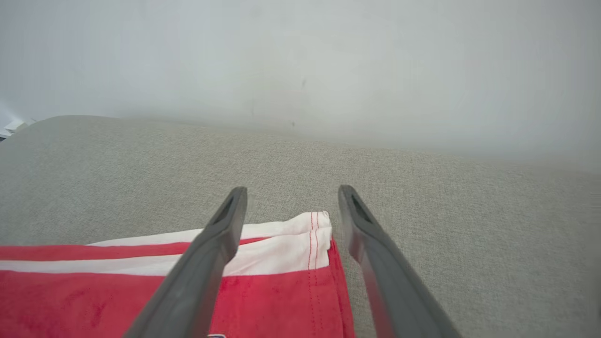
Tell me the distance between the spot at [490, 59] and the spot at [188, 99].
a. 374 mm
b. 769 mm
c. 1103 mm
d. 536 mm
d
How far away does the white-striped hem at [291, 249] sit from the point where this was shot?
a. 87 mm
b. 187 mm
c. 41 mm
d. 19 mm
b
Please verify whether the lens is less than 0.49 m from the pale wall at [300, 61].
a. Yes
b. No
a
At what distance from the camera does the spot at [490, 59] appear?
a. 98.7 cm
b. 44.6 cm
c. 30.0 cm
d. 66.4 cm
c
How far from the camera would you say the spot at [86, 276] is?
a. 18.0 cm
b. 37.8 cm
a
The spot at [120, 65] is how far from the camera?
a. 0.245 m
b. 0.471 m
b
